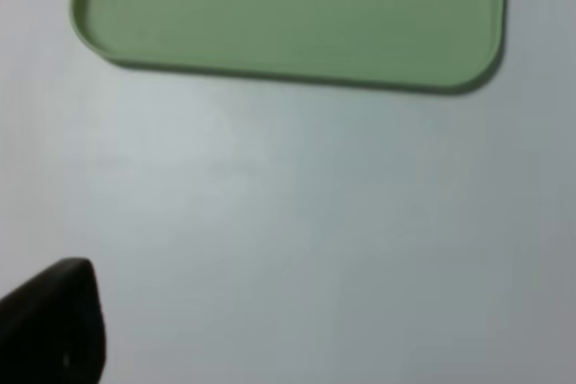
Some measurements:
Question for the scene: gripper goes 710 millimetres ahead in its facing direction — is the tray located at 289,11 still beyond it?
no
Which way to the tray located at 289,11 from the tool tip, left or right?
Hmm, left.
